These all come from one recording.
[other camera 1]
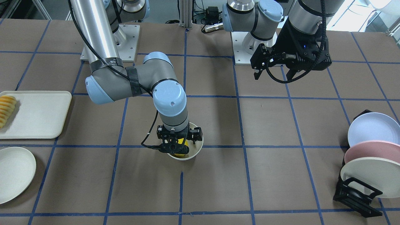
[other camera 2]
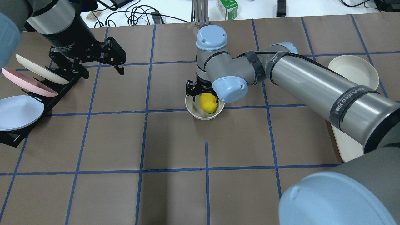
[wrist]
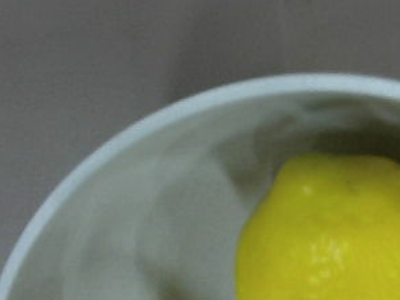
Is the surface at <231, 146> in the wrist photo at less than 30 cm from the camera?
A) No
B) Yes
B)
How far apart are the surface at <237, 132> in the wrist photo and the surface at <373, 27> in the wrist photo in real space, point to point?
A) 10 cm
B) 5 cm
B)
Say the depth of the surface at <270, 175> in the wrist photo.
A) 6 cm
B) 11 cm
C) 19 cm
C)
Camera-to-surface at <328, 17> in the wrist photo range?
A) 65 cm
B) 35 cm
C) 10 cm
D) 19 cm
D)
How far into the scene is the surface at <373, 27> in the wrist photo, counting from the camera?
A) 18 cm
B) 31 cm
A)
